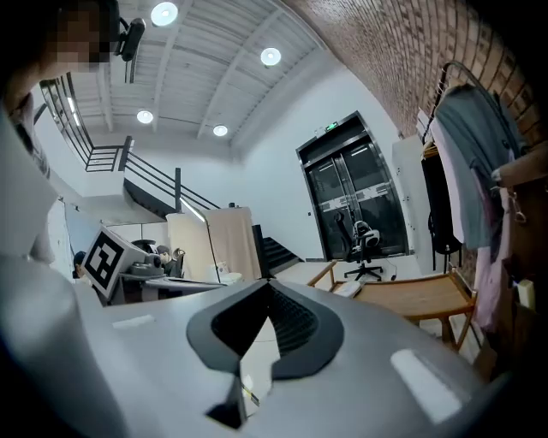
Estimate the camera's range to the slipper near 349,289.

Approximately 21.3 in.

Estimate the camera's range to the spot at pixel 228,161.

Approximately 200.6 in.

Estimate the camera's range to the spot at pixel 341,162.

Approximately 109.4 in.

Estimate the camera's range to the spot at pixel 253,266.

Approximately 112.8 in.

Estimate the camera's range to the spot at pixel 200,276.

Approximately 88.2 in.

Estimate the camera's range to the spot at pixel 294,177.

Approximately 139.6 in.

